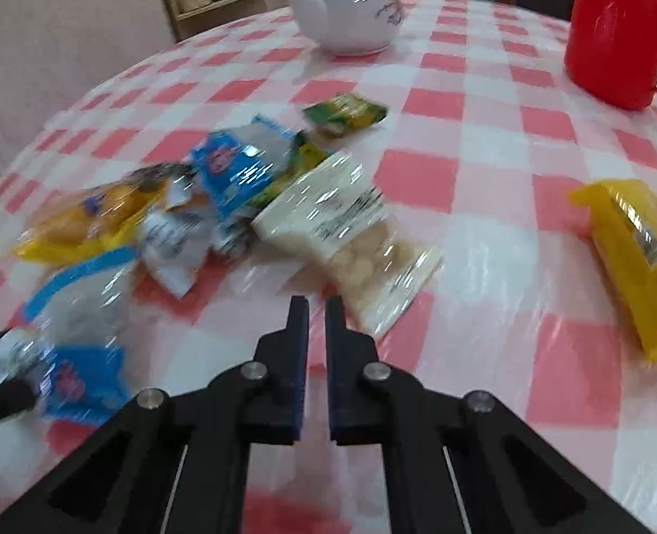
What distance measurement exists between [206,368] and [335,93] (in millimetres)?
268

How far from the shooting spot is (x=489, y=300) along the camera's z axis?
0.15m

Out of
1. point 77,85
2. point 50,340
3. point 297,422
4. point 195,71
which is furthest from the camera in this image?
point 77,85

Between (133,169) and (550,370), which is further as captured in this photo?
(133,169)

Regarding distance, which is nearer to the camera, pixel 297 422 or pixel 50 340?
pixel 297 422

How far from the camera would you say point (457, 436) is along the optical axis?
68 mm

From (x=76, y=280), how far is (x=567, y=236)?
10.75 inches

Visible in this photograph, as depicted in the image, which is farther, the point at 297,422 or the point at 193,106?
the point at 193,106

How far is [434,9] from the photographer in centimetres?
48.8

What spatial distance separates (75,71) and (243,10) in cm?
60.4

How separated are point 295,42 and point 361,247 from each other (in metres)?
0.42

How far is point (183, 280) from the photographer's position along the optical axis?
16.5 centimetres

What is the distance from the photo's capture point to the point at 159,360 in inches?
6.00

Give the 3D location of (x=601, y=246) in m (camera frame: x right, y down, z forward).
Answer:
(0.151, -0.005, 0.141)

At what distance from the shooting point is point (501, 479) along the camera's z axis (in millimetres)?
49

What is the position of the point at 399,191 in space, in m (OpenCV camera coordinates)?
(0.045, -0.046, 0.203)

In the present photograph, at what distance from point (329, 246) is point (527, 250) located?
0.11 m

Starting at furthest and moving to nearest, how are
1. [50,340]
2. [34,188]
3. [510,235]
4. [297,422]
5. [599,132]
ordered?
1. [34,188]
2. [599,132]
3. [510,235]
4. [50,340]
5. [297,422]

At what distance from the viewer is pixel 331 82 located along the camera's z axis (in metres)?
0.31

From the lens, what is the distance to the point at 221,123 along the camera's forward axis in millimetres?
286

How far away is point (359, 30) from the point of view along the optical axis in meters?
0.31

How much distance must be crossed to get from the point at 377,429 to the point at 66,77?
1205mm

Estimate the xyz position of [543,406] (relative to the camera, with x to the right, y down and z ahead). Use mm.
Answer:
(93, 64, 116)
